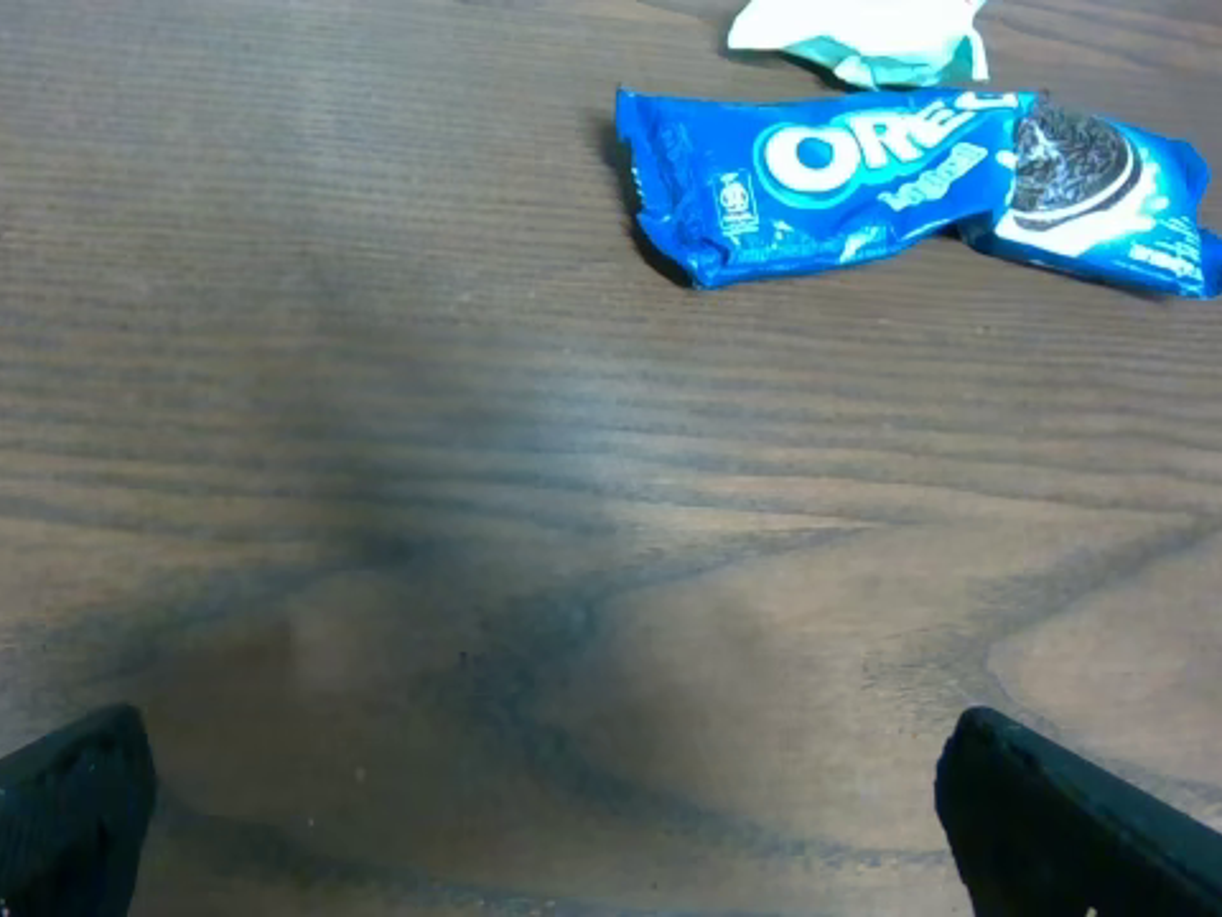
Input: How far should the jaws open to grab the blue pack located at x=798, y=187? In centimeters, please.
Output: 4.8
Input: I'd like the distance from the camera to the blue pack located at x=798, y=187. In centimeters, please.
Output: 21.7
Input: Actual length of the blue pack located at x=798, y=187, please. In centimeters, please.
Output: 10.6
